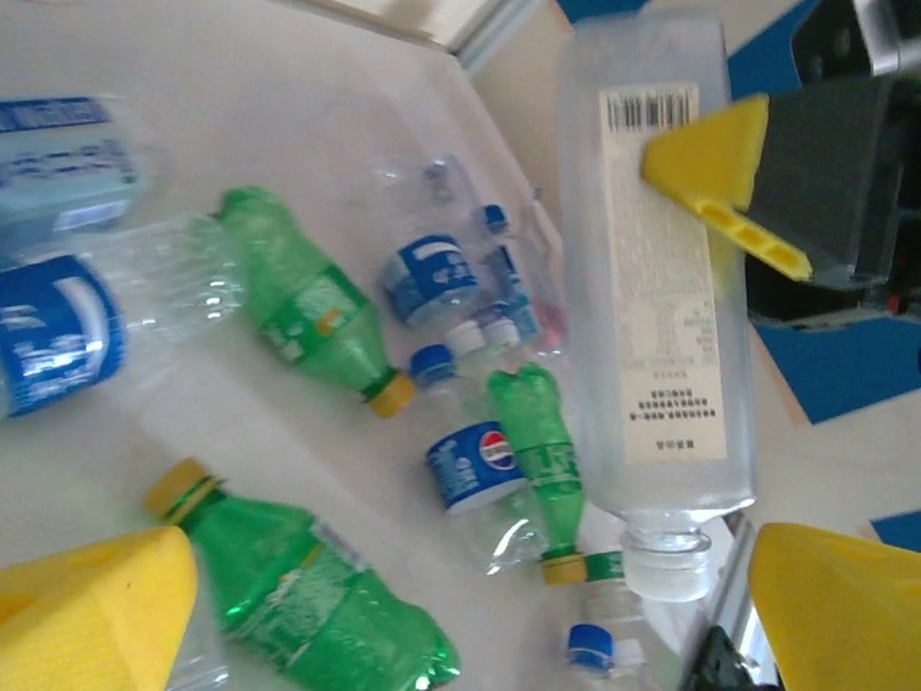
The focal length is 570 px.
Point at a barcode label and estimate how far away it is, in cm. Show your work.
Pixel: (656, 108)
Opposite edges: (608, 114), (697, 105)
Size in pixels = sqrt((697 - 608)^2 + (114 - 105)^2) = 89 px
Physical size ≈ 2.9 cm
Distance from the camera = focal length * physical size / size in pixels = 570 * 2.9 / 89 = 18.6 cm
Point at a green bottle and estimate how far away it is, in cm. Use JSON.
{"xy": [298, 598], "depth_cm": 24.1}
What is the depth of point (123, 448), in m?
0.268
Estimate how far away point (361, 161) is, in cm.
49.9
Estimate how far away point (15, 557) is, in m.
0.225
